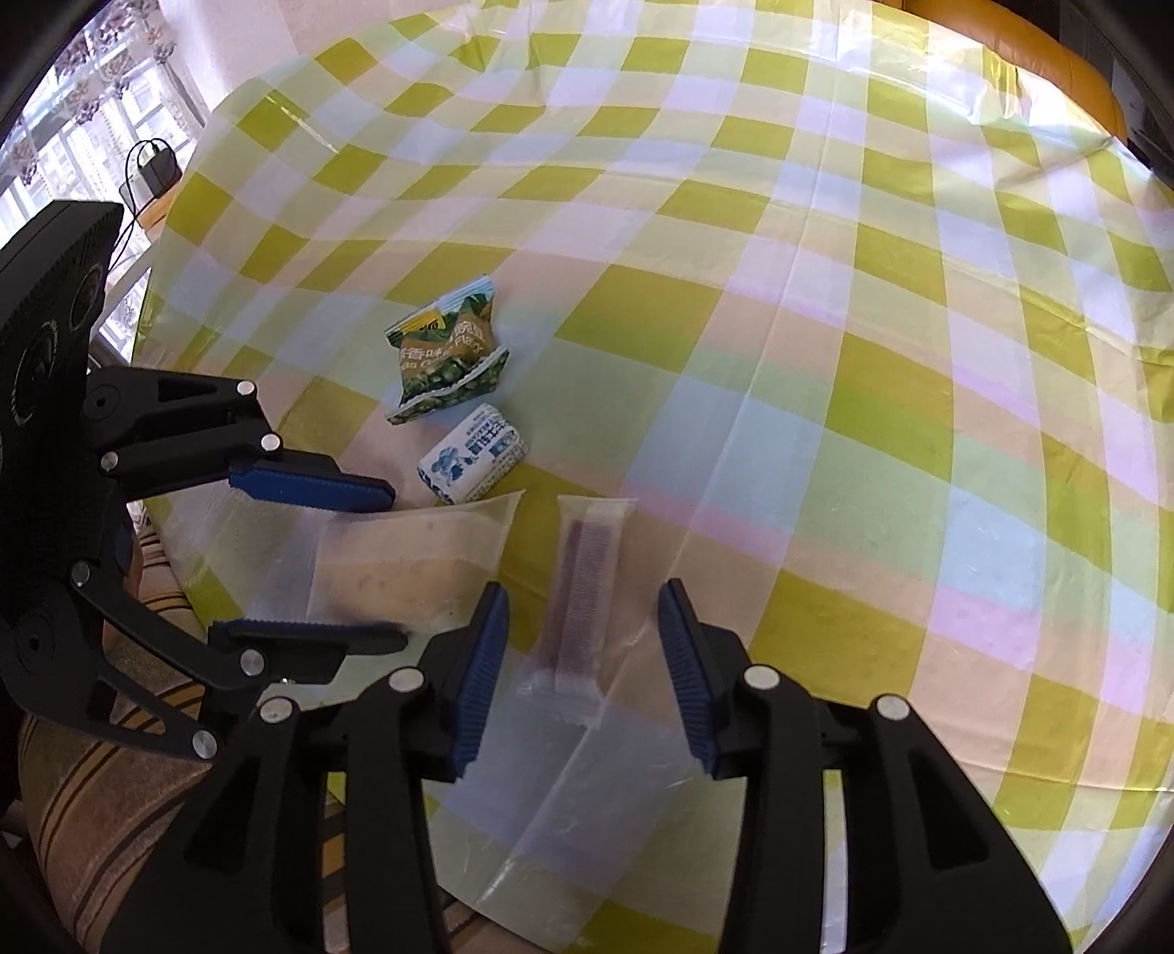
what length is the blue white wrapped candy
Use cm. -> 3.3 centimeters
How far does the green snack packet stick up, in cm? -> 2.3 centimeters
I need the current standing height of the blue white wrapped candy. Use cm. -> 1.5 centimeters
